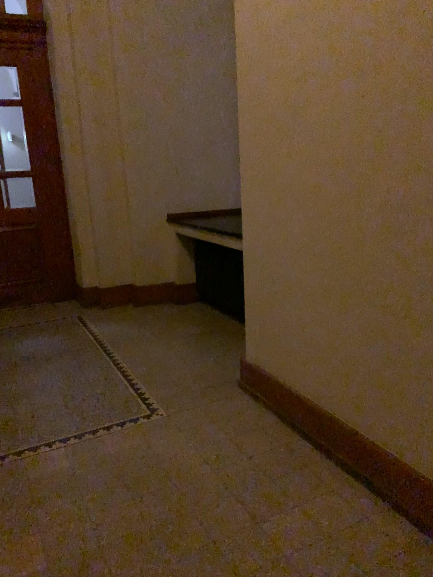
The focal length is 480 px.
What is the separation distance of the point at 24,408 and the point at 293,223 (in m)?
1.99

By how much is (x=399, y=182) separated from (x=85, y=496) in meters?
1.87

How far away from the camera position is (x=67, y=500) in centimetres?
214

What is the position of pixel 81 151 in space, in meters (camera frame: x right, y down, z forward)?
(-1.33, -1.30, 4.75)

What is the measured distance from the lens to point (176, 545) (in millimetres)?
1856

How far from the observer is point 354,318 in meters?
2.12

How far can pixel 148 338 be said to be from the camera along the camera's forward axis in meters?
4.12

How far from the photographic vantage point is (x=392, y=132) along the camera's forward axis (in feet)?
5.75

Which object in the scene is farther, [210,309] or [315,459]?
[210,309]

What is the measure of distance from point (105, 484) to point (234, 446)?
2.19 feet

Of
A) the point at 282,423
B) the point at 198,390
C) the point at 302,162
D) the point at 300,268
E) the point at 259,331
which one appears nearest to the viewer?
the point at 302,162

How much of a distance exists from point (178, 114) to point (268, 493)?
3841 millimetres

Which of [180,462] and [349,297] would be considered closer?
[349,297]

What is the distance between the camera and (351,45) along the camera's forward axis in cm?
188

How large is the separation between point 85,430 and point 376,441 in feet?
5.13

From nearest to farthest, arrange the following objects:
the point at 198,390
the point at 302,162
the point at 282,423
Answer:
the point at 302,162
the point at 282,423
the point at 198,390

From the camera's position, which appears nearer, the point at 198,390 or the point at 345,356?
the point at 345,356

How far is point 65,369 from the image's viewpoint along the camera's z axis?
353cm

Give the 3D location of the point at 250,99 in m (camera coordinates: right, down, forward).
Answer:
(0.19, -0.99, 2.59)

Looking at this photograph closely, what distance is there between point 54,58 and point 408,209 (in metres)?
4.06

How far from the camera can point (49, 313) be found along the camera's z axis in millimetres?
4930

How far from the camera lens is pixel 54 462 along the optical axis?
243 centimetres

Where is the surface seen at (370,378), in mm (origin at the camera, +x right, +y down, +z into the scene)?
(667, 418, 2080)
